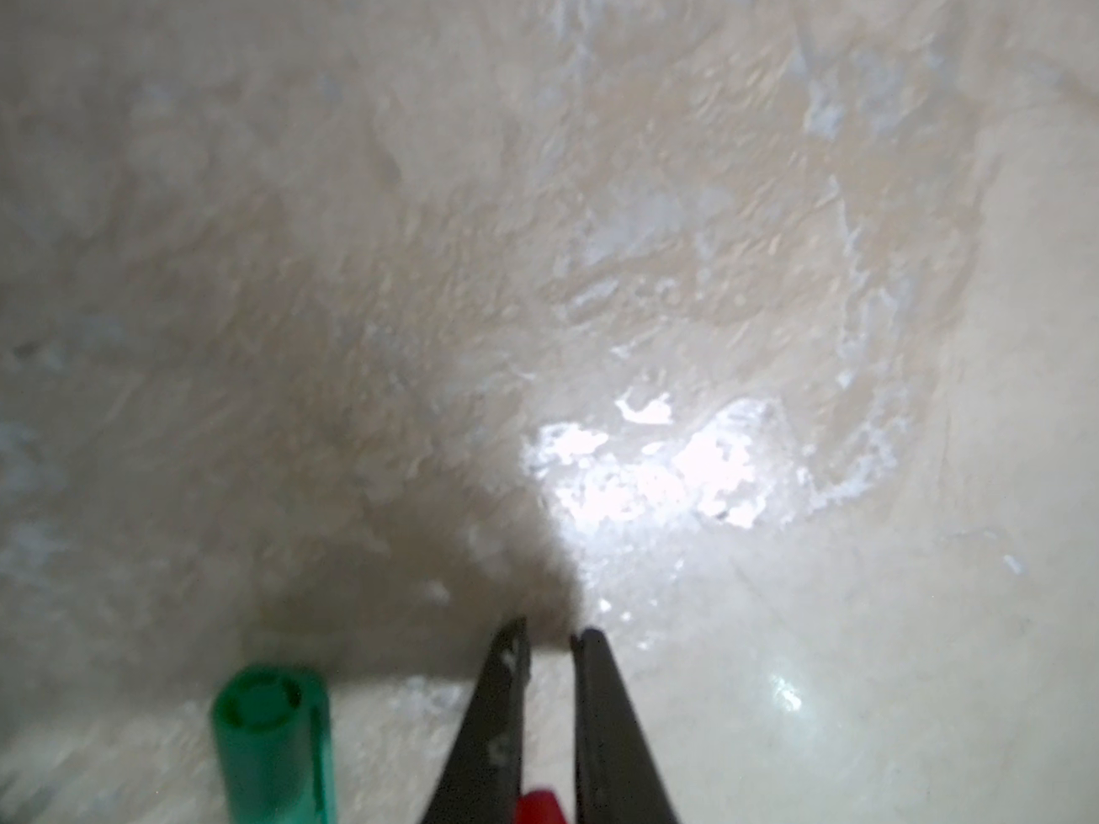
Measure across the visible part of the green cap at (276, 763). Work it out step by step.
Physical size: about 1.6 cm
Opposite edges: (221, 767), (332, 760)
Size in pixels = sqrt((332 - 221)^2 + (767 - 760)^2) = 111 px
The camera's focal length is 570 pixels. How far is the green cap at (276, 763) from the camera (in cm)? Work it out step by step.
Depth = focal length * physical size / size in pixels = 570 * 1.6 / 111 = 8.2 cm
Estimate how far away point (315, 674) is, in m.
0.09
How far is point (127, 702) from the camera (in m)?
0.08
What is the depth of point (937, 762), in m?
0.15
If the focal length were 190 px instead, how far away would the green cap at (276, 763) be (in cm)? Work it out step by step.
Depth = focal length * physical size / size in pixels = 190 * 1.6 / 111 = 2.7 cm
